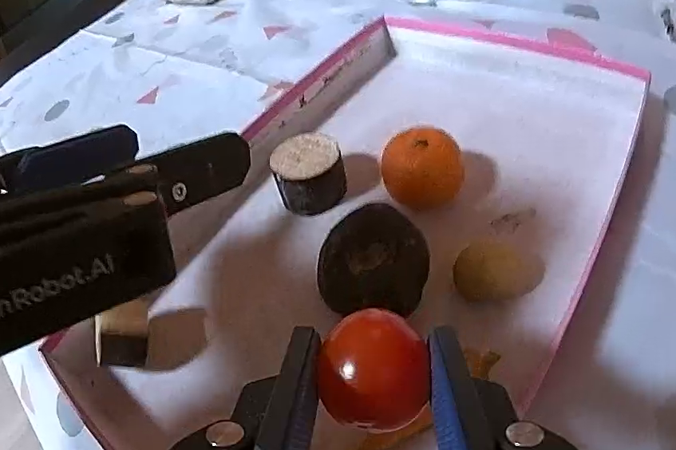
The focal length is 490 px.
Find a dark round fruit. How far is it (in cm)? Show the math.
Pixel: (372, 259)
Endpoints: (318, 259), (429, 259)
Apparent span = 429 - 318 = 111 px
Real span ~ 4.5 cm
Depth = focal length * real span / apparent span = 490 * 4.5 / 111 = 19.9 cm
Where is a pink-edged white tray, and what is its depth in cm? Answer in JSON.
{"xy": [591, 163], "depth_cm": 23.5}
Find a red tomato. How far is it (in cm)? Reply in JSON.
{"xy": [374, 369], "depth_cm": 10.6}
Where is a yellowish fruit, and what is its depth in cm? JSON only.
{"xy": [492, 273], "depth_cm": 18.6}
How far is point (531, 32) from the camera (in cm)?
30.4
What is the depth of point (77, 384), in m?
0.194
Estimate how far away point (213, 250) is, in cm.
24.4
